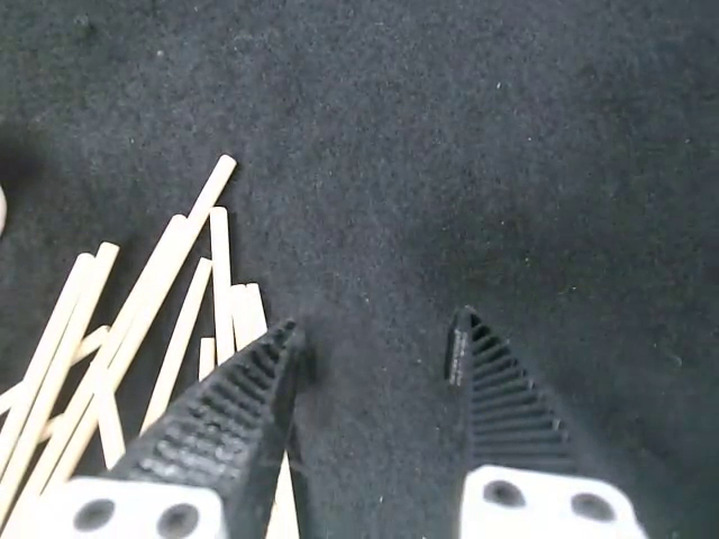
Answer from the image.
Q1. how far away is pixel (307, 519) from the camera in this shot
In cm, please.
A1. 16.9 centimetres

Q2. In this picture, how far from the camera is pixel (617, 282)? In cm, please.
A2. 16.0 centimetres

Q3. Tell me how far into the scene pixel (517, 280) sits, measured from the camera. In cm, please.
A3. 16.4 centimetres

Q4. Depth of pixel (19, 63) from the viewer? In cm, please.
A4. 19.5 centimetres

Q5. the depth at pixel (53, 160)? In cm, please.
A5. 19.0 centimetres

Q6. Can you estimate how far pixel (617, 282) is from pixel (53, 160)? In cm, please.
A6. 20.1 centimetres

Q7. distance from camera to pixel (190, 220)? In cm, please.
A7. 17.5 centimetres

